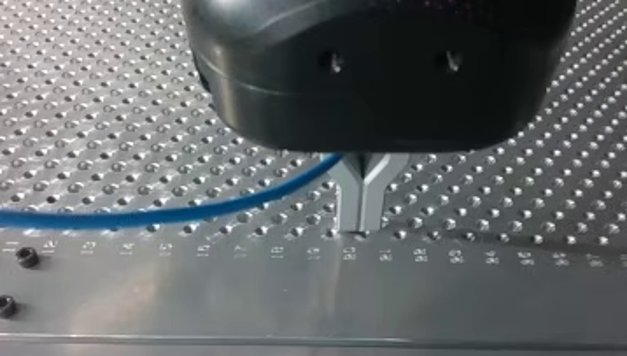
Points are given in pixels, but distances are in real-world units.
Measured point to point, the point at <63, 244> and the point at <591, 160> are 338 mm apart.
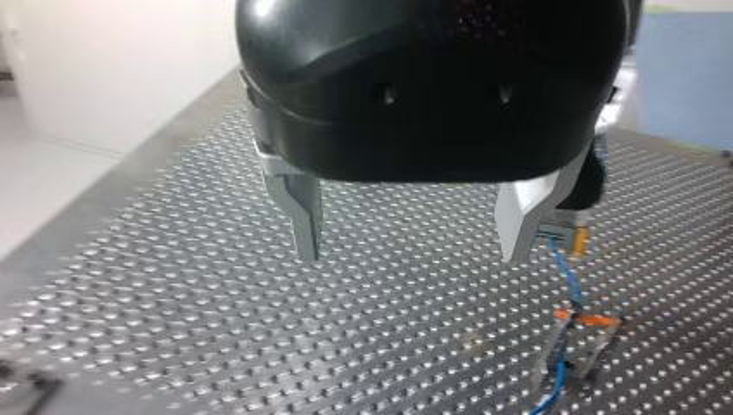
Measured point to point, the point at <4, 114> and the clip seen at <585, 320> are 2212 mm apart.
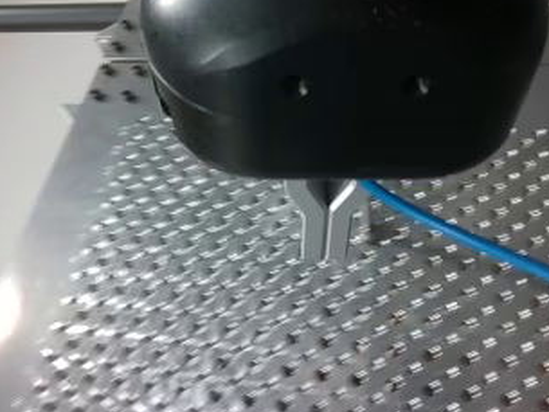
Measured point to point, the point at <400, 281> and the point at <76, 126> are 294 mm apart.
